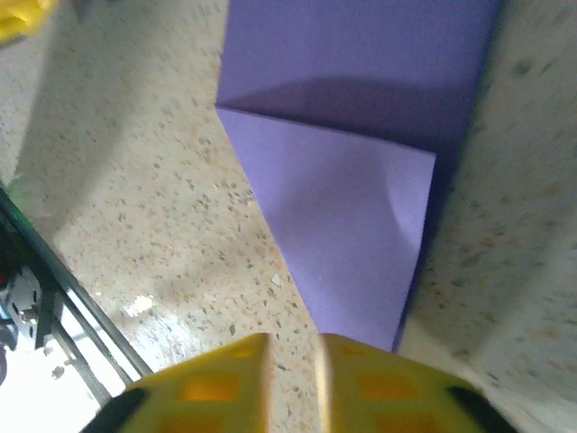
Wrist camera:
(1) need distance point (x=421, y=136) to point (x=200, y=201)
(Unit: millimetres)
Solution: About 100 millimetres apart.
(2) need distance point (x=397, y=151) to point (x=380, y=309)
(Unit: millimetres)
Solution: About 49 millimetres apart.
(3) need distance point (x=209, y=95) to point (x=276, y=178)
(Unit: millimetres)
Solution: About 53 millimetres apart.
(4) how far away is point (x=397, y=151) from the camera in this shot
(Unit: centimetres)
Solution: I'd estimate 9.8 centimetres.
